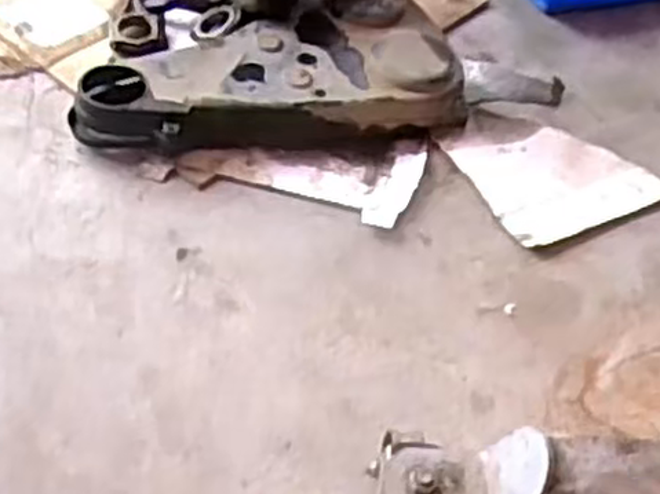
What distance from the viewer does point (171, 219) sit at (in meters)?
0.99

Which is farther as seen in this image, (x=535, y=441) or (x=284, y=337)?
(x=284, y=337)

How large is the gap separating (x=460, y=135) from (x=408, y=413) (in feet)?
1.24

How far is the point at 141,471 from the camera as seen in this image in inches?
31.03

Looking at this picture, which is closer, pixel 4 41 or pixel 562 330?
pixel 562 330

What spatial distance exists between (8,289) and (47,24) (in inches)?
16.46

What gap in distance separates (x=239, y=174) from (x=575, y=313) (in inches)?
15.07

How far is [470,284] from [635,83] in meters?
0.42

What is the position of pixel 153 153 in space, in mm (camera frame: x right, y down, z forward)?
(-193, -101, 1040)

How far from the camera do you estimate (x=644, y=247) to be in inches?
40.42

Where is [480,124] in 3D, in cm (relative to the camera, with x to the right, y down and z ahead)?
(17.4, -14.1, 112.0)

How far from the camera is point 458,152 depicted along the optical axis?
1.08 metres

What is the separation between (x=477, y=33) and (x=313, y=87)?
0.981 feet

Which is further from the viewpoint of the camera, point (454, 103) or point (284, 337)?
point (454, 103)

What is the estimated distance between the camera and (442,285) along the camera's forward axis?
950 millimetres

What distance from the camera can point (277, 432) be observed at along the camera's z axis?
82.7cm

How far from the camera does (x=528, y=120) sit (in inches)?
44.89

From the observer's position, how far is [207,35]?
1.15m

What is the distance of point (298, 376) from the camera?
2.852 feet

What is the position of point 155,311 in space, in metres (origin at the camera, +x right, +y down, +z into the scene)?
(-0.168, 0.062, 0.902)

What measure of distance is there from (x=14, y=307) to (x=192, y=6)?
1.614 ft

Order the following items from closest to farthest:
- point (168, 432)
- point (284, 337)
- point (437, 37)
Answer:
point (168, 432) → point (284, 337) → point (437, 37)

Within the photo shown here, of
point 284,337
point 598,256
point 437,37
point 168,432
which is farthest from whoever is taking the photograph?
point 437,37
